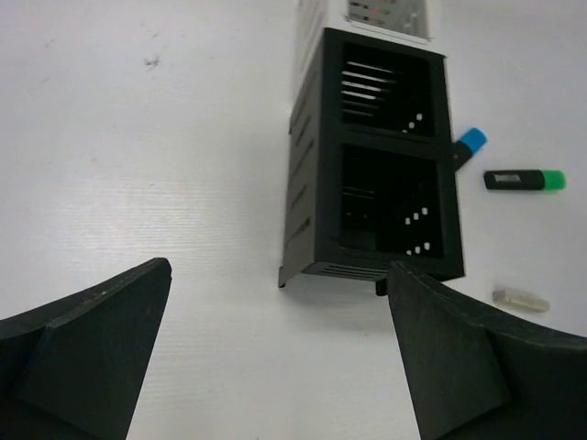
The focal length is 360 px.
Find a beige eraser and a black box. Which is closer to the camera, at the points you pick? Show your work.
Beige eraser: pixel (508, 297), depth ≈ 37.0 cm
Black box: pixel (371, 188), depth ≈ 31.7 cm
Compare the depths: 31.7 < 37.0
Closer: black box
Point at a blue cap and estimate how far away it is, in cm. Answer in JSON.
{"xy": [473, 137], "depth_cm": 42.8}
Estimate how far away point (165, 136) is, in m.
0.362
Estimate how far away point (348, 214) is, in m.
0.354
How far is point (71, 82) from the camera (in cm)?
35.9
